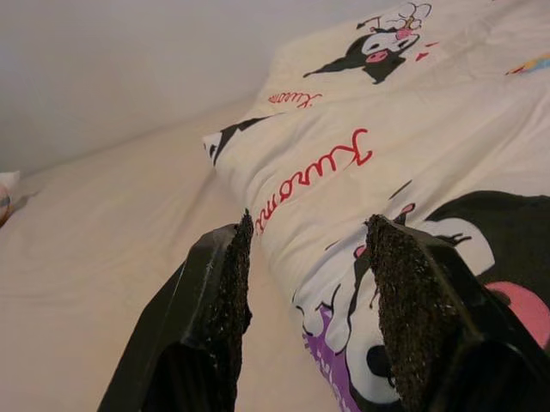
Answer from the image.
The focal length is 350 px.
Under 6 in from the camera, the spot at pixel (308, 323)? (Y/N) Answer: N
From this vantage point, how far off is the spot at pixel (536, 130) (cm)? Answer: 22.0 cm
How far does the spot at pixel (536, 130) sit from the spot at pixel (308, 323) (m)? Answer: 0.194 m
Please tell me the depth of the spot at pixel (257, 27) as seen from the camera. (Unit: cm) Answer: 81.0 cm
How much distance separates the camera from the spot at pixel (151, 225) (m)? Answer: 0.589 m
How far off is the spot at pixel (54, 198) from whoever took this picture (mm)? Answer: 923 mm
